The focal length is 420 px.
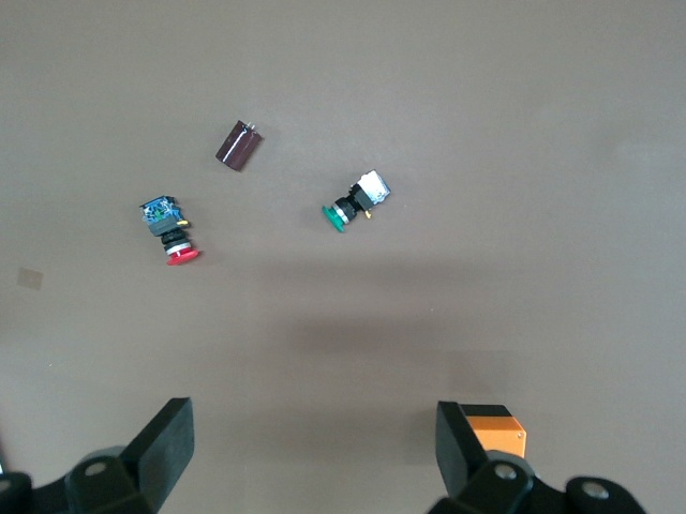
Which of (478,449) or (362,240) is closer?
(478,449)

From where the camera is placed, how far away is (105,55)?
48.2 centimetres

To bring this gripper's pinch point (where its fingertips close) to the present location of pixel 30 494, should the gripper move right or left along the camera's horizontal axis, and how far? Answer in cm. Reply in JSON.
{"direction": "left", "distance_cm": 6.8}

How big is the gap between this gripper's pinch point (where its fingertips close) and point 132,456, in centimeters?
7.0

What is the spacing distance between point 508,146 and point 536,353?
0.878ft

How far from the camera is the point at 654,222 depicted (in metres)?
0.512

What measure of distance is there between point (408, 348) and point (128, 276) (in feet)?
1.206

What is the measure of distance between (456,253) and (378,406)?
0.224 m

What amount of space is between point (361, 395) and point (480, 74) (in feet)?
1.393

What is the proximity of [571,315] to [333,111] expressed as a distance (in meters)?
0.394

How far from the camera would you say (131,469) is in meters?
0.113

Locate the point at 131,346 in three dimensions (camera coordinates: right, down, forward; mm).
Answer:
(-277, 113, 532)

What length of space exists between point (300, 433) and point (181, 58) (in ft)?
1.611

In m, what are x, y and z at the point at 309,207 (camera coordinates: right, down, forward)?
(-0.045, -0.063, 0.507)

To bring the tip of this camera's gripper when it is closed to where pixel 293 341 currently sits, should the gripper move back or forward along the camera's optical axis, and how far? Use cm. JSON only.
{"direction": "forward", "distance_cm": 36.8}

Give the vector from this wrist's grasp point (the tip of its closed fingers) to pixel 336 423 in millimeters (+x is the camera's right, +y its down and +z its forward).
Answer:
(-2, 159, 385)

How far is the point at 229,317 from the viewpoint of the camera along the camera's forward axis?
52.7 centimetres

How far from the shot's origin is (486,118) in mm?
493

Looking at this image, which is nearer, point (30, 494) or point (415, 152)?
point (30, 494)

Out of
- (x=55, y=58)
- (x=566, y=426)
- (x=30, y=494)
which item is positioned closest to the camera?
(x=30, y=494)

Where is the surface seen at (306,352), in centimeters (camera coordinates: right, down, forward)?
(-5.1, 12.1, 53.4)

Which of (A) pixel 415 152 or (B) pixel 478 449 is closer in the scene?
(B) pixel 478 449

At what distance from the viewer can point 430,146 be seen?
0.497 meters

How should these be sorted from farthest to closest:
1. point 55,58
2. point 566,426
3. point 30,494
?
1. point 566,426
2. point 55,58
3. point 30,494

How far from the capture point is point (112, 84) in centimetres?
48.7

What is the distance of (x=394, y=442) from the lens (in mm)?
554

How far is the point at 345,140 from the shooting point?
496mm
